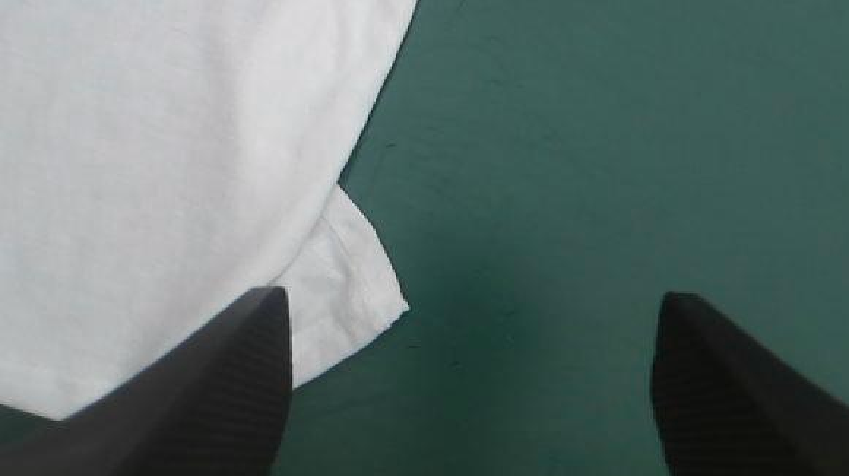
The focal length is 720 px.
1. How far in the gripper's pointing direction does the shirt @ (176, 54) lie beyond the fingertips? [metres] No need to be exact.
0.22 metres
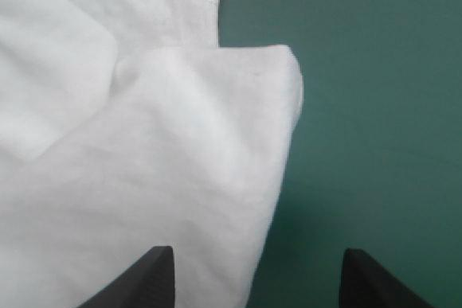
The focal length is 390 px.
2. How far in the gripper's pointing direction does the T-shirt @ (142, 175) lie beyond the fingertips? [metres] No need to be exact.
0.04 metres
